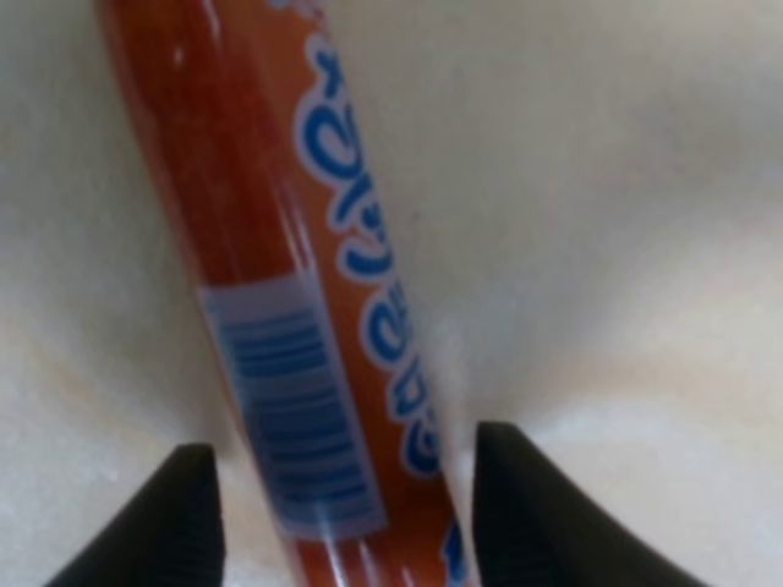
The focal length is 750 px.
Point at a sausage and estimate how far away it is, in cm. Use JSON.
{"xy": [245, 185], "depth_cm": 8.9}
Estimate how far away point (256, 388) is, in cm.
9.9
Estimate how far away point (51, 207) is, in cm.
11.5
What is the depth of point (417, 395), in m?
0.11
